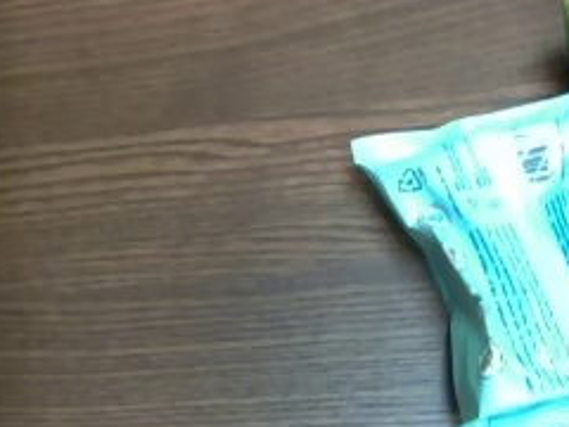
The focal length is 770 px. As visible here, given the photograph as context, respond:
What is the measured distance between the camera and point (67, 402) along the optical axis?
0.951ft

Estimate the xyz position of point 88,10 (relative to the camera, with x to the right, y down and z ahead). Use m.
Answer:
(-0.096, -0.098, 0.376)

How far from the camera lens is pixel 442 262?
0.270 meters

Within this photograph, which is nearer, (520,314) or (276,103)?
(520,314)

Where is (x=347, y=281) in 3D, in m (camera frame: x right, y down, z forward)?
(0.024, 0.026, 0.298)

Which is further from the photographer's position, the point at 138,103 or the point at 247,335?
the point at 138,103

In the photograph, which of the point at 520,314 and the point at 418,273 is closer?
the point at 520,314

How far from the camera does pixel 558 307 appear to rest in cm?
24.8

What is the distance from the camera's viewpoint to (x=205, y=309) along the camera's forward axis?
0.299 metres

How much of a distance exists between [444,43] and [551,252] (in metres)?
0.120

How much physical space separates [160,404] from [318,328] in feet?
0.217

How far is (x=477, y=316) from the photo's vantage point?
0.827ft

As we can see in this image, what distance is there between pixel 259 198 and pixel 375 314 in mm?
69

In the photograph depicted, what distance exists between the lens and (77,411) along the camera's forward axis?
287 mm

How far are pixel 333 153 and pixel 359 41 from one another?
0.058 meters

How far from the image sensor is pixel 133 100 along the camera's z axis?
34.9 centimetres

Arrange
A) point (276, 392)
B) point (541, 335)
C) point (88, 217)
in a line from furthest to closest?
point (88, 217) > point (276, 392) > point (541, 335)

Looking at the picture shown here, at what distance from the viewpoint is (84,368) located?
295mm

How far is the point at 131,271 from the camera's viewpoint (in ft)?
1.020

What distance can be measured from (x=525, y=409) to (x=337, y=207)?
11.1 centimetres

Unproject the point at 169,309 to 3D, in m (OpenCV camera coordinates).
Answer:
(-0.046, 0.038, 0.301)

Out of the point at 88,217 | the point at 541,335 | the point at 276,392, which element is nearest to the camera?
the point at 541,335

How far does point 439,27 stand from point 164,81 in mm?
124
